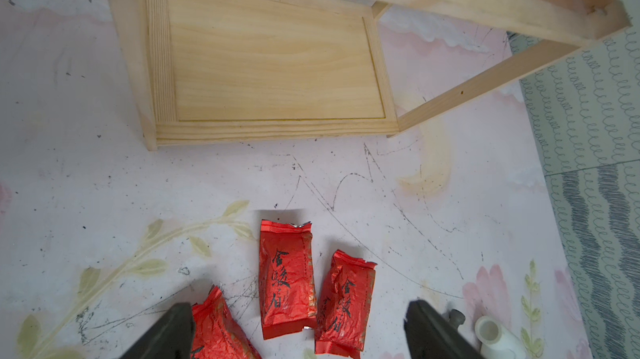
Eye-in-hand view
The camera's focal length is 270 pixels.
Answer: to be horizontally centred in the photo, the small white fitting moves left.
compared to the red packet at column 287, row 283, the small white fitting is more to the right in this shot.
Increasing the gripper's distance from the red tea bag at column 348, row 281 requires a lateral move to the left.
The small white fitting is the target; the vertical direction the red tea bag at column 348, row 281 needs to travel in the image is down.
